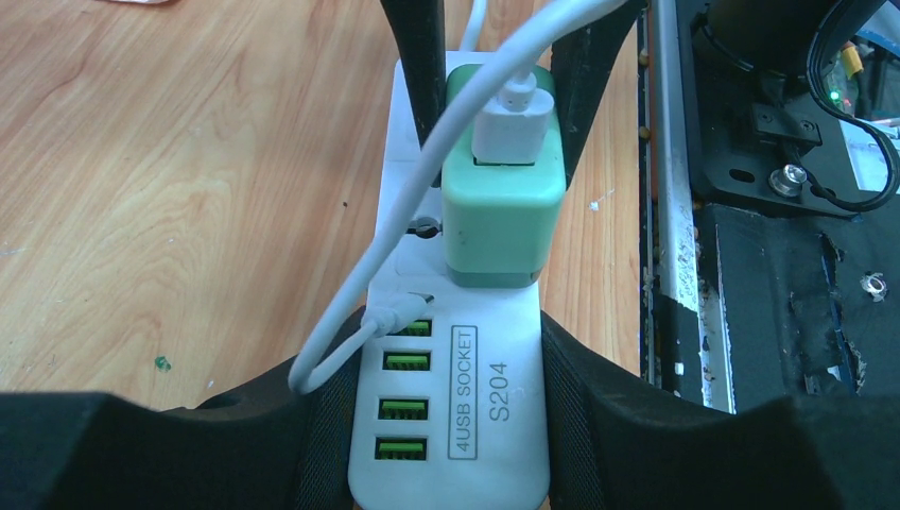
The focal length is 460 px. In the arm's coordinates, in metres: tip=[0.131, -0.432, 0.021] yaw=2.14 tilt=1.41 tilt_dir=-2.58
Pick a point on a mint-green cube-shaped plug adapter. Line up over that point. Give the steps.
Mint-green cube-shaped plug adapter: at (501, 197)
Spot straight below the gripper: (455, 316)
Error right in the picture ≈ 0.005 m
Error up in the picture ≈ -0.002 m
Picture right, in the arm's axes = (cos(yaw), sin(yaw)) = (cos(2.14), sin(2.14)) = (-0.539, 0.842)
Picture up, in the arm's axes = (-sin(yaw), cos(yaw)) = (-0.842, -0.539)
Move = error right · picture right + error up · picture up = 0.005 · (-0.539, 0.842) + (-0.002) · (-0.842, -0.539) = (-0.001, 0.005) m
Goal = tip + move = (0.131, -0.432) + (-0.001, 0.005) = (0.130, -0.427) m
Length of the move = √((-0.001)² + 0.005²) = 0.005 m
Lined up to begin with (within 0.02 m)? 0.005 < 0.02, so yes
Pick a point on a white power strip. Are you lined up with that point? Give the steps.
White power strip: at (479, 438)
Spot straight below the gripper: (455, 316)
Error right in the picture ≈ 0.005 m
Error up in the picture ≈ -0.041 m
Picture right, in the arm's axes = (cos(yaw), sin(yaw)) = (cos(2.14), sin(2.14)) = (-0.539, 0.842)
Picture up, in the arm's axes = (-sin(yaw), cos(yaw)) = (-0.842, -0.539)
Move = error right · picture right + error up · picture up = 0.005 · (-0.539, 0.842) + (-0.041) · (-0.842, -0.539) = (0.032, 0.026) m
Goal = tip + move = (0.131, -0.432) + (0.032, 0.026) = (0.163, -0.406) m
Length of the move = √(0.032² + 0.026²) = 0.041 m
Lined up (within 0.02 m)? 0.041 ≥ 0.02, so no
